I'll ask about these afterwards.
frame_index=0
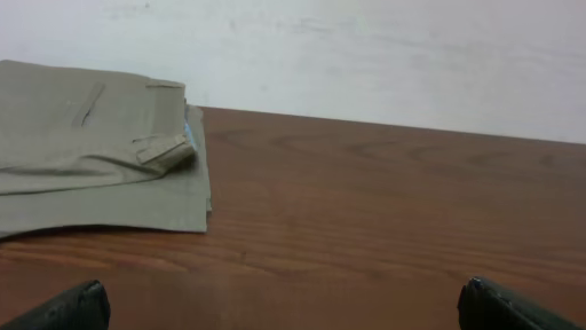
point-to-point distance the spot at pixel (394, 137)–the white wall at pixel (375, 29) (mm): 171
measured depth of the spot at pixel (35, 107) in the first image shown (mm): 420
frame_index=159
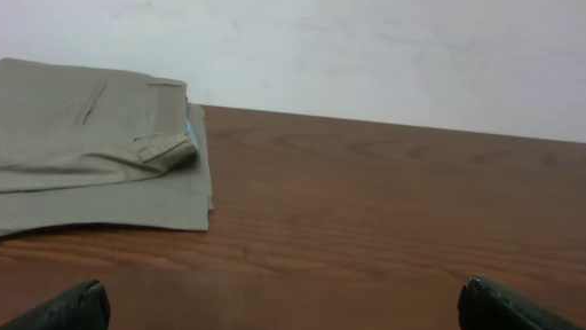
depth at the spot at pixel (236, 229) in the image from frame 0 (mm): 366
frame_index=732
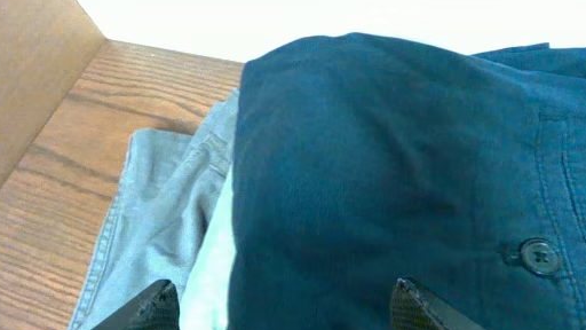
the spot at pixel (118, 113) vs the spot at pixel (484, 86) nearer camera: spot at pixel (484, 86)
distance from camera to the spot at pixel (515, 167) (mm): 195
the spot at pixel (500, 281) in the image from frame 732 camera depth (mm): 154
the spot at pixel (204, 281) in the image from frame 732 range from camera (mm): 197
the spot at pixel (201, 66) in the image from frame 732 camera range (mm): 348
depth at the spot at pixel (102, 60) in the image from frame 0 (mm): 556
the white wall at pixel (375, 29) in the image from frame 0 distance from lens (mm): 555
